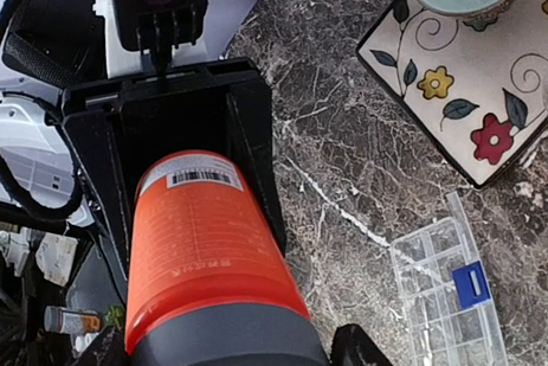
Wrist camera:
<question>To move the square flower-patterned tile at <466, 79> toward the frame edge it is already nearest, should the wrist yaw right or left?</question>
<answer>Left</answer>
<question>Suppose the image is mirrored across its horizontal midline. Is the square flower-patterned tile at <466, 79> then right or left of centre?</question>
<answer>Right</answer>
